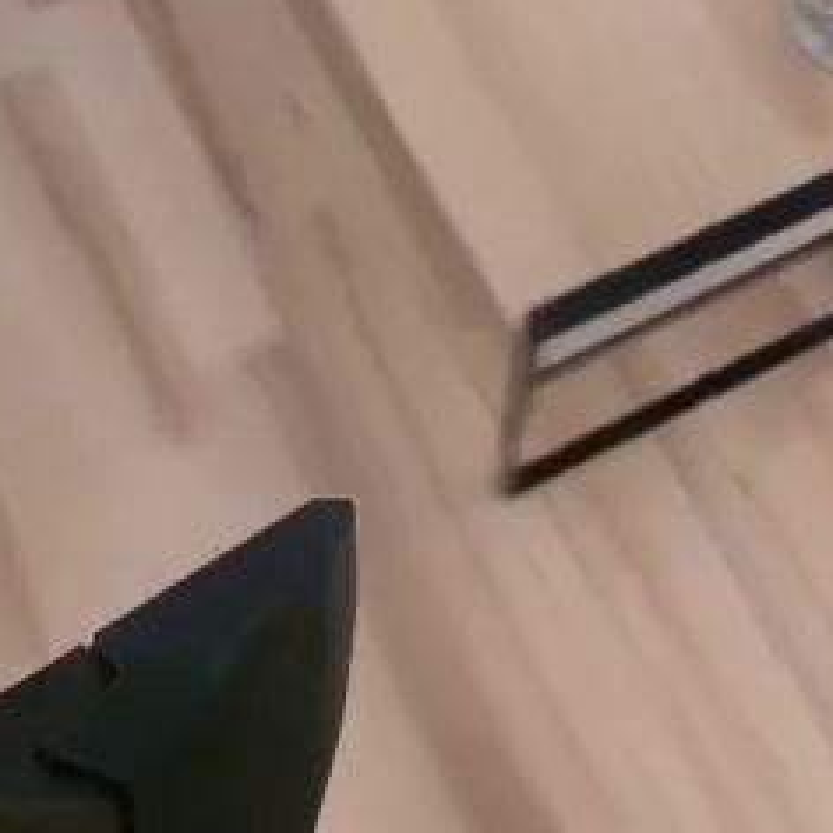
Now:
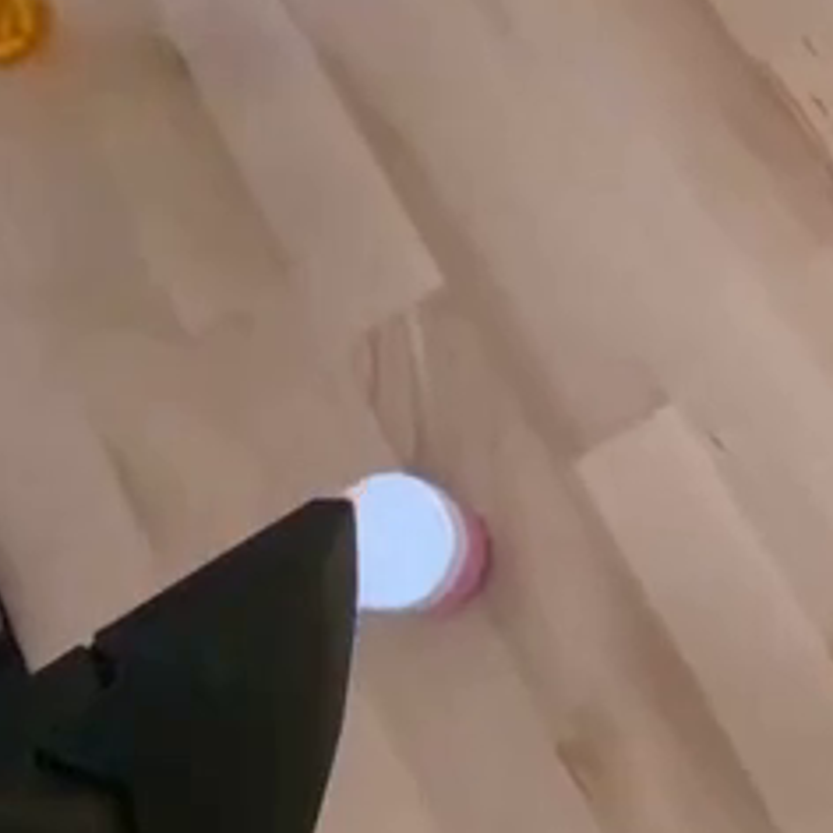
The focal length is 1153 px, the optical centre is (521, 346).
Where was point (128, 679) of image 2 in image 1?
on the gripper
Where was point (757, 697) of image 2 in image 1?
out of view
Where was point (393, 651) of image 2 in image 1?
out of view
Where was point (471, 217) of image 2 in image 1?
out of view
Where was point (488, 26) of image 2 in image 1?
out of view
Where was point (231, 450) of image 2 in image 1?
out of view
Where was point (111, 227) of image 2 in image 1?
out of view
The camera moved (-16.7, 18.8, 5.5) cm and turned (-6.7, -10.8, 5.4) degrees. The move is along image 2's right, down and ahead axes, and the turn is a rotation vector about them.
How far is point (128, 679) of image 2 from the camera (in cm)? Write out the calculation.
Same point in image 1: it moves with the camera, so can't triangulate
Depth by eye ≈ 6.9 cm
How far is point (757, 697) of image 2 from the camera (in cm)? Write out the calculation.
Same point in image 1: out of view, so can't triangulate
Depth by eye ≈ 36.9 cm
